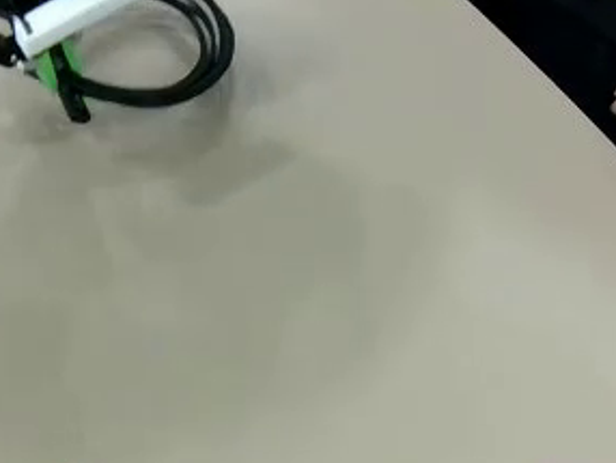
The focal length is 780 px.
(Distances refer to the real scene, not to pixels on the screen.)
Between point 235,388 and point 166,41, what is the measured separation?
11.82 inches

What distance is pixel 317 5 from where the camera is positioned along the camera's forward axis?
659 millimetres

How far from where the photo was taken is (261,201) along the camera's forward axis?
55.2cm

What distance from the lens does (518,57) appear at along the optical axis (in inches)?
25.59

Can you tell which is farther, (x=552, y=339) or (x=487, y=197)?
(x=487, y=197)

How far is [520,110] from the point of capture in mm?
620

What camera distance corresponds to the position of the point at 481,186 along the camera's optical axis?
57.6 centimetres

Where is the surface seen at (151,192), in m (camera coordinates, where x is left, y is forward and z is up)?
(0.110, 0.547, 0.028)

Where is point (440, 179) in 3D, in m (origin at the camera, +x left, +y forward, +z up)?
(-0.098, 0.576, 0.039)

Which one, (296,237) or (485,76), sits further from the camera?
(485,76)

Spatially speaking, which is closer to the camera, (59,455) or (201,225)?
(59,455)

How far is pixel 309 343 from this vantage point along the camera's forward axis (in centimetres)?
50.0

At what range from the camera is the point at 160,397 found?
472 mm

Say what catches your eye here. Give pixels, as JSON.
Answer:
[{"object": "cable", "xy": [175, 37]}]

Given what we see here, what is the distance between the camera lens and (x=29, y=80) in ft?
1.940

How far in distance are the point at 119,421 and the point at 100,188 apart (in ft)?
0.567

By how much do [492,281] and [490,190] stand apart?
0.251 ft

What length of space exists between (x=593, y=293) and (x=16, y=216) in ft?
1.367
